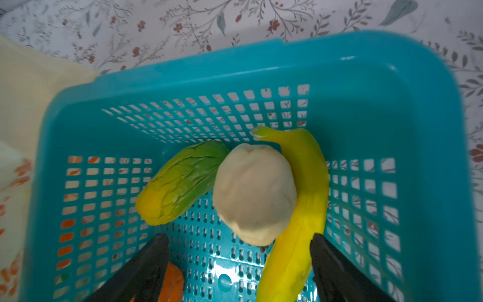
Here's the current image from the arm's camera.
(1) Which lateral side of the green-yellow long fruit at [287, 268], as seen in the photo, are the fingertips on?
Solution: left
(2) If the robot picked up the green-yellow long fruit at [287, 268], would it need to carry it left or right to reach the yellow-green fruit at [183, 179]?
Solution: left
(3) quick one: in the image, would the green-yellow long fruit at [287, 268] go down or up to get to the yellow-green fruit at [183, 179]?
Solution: up
